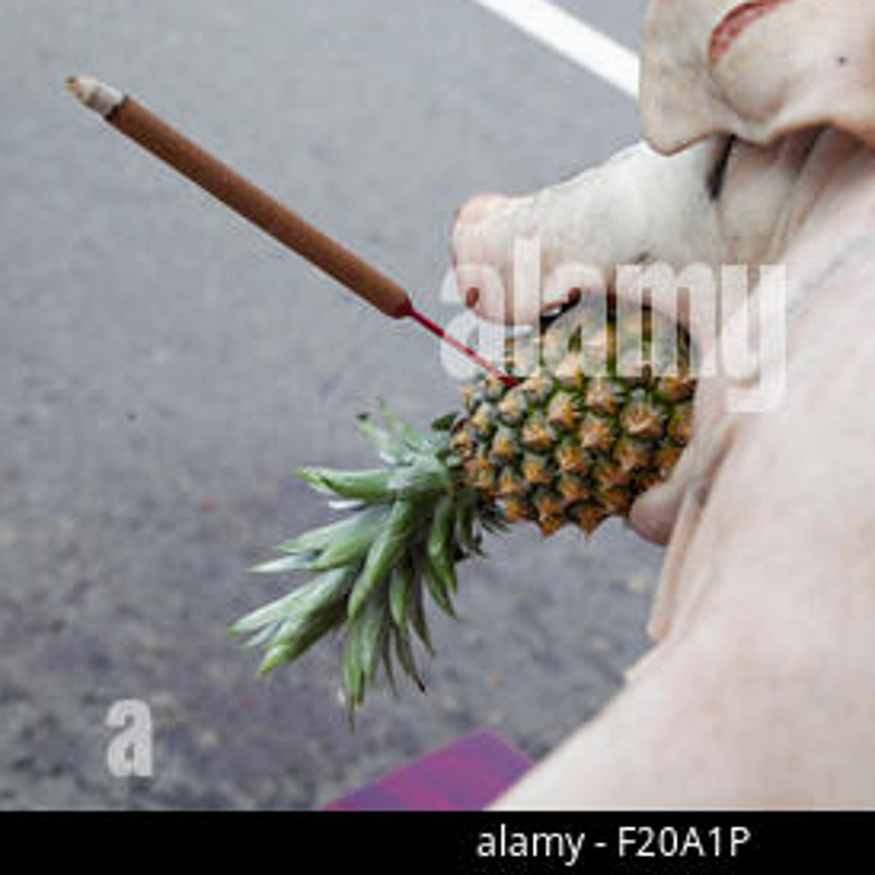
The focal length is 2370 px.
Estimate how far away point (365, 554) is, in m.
1.447
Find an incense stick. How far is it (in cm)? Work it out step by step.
Position in the image: (260, 209)
Opposite edges: (71, 78), (512, 384)
Span in pixels = sqrt((512 - 71)^2 + (384 - 78)^2) = 537 px
Real span: about 25.0 cm
Distance from the camera = focal length * real span / span in pixels = 2370 * 25.0 / 537 = 110.3 cm
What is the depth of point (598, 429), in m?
1.294
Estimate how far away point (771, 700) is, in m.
0.921
